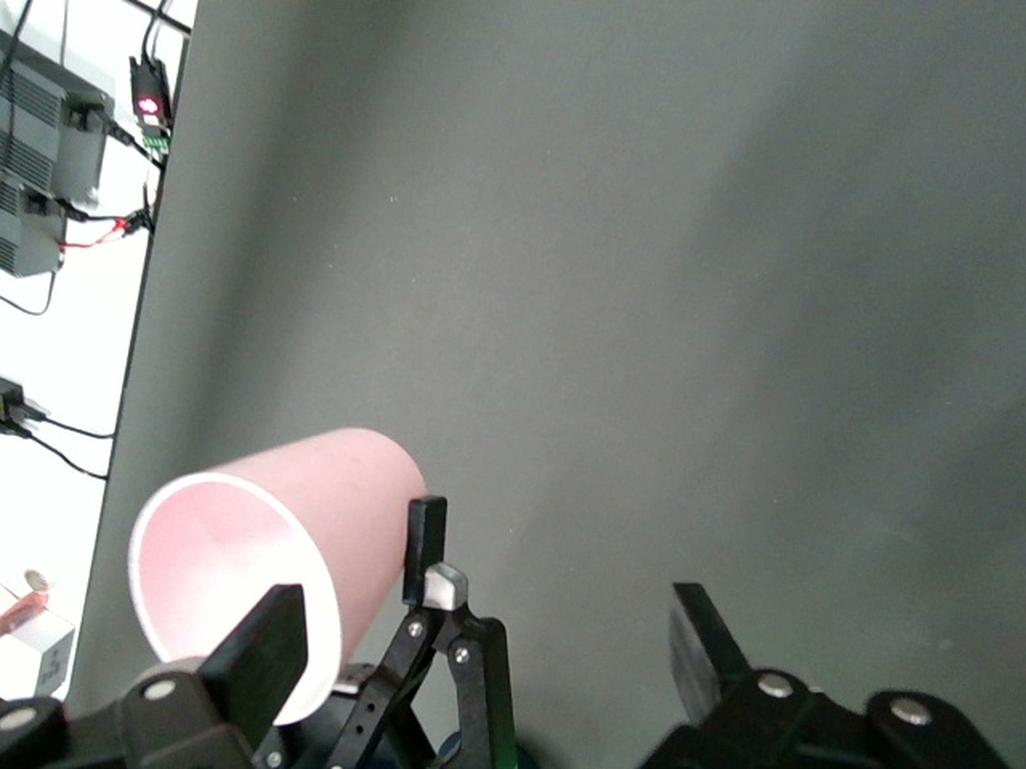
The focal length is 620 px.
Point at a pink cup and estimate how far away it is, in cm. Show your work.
Position in the image: (308, 511)
Endpoints: (162, 487), (378, 606)
Span in the image = sqrt((378 - 162)**2 + (606 - 487)**2) = 247 px
Physical span ~ 9.9 cm
Depth = focal length * physical span / span in the image = 620 * 9.9 / 247 = 24.9 cm
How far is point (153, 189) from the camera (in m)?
0.66
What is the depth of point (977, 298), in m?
0.51
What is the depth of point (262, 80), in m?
0.58
